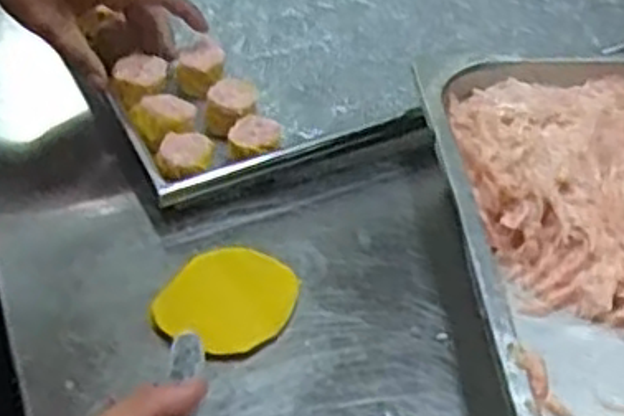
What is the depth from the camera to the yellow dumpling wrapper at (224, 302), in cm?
56.0
